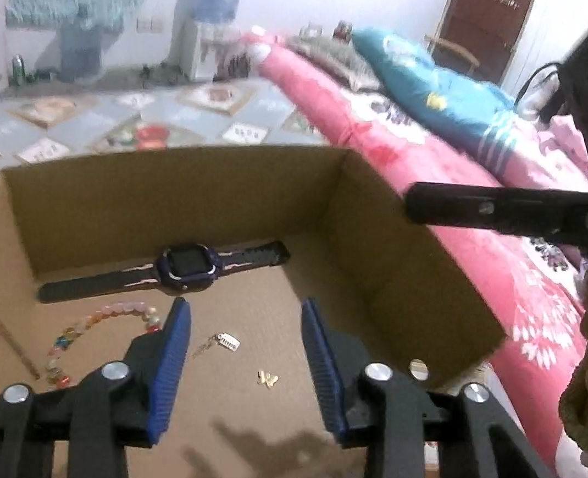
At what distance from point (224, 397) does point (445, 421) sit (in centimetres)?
18.9

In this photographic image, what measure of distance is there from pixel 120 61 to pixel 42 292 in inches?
80.40

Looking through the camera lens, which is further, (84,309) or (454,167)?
(454,167)

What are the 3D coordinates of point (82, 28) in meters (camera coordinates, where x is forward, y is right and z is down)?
(1.349, -1.143, -1.195)

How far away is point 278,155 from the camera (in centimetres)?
27.8

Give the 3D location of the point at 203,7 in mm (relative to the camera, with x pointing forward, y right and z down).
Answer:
(1587, -481, -1352)

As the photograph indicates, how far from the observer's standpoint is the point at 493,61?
2.165 meters

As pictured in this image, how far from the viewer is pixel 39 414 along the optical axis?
0.056 meters

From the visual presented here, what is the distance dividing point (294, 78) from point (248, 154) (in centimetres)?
49.7

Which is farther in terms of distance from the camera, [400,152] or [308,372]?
[400,152]

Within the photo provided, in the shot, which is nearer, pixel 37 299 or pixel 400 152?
pixel 37 299

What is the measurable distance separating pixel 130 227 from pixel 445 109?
2.294 feet

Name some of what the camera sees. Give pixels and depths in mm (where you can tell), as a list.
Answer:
- coloured bead bracelet [88,335]
- open cardboard box [383,241]: 294 mm
- water dispenser [214,16]
- dark purple smartwatch [186,269]: 276 mm
- teal pillow [422,82]: 708 mm
- pink floral quilt [433,164]: 559 mm

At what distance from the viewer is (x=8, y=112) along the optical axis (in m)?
0.375

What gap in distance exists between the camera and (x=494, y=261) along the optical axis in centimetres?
39.7

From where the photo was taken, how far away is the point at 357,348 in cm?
9.5

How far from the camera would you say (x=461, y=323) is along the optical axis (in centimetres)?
23.5

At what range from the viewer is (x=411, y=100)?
2.365 feet
